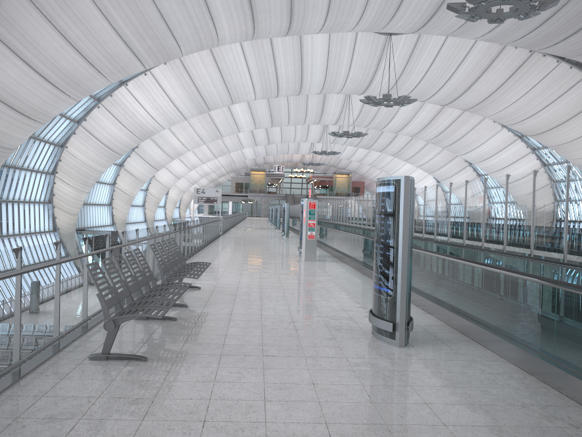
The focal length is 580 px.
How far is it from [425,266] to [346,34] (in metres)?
34.9

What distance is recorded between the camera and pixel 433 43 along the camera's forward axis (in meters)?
42.1

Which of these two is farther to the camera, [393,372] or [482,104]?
[482,104]

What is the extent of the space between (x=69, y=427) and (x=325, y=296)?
6.64m

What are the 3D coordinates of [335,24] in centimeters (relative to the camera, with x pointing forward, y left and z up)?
(3157, -240, 1055)

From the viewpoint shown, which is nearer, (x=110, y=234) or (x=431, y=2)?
(x=110, y=234)

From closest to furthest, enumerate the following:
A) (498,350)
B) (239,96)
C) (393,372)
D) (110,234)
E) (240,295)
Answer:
1. (393,372)
2. (498,350)
3. (110,234)
4. (240,295)
5. (239,96)

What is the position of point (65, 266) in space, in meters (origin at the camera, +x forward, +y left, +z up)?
(6.15, 2.38, -0.50)

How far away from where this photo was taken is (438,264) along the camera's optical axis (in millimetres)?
8656

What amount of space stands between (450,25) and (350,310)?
27215mm

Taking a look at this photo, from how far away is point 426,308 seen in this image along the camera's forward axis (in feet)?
29.1

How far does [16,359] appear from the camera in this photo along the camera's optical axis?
489cm

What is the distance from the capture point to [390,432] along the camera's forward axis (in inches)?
155

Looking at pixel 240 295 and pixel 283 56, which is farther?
pixel 283 56

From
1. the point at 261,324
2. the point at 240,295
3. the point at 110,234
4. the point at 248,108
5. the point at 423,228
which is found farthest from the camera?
the point at 248,108

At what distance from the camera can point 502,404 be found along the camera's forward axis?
4.60 m

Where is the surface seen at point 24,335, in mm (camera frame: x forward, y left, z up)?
(5113, 2339, -1022)

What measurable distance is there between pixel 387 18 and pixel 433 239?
801 inches

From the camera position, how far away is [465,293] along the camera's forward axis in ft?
24.7

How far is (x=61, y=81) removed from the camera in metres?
28.2

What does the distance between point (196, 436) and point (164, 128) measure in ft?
156

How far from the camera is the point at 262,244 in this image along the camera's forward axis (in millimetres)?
24851

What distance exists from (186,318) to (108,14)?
21838mm
